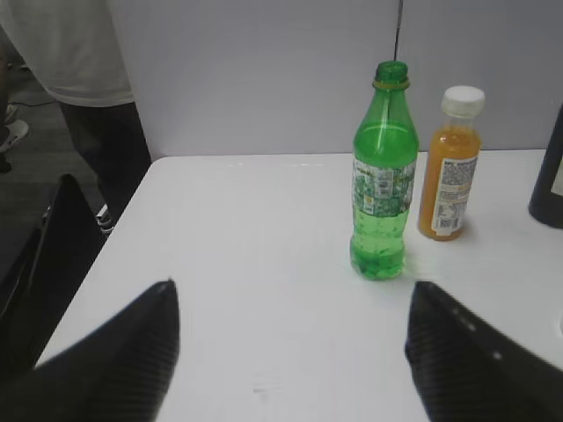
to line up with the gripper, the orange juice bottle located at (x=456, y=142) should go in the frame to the left.
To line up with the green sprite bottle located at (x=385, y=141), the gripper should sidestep right.
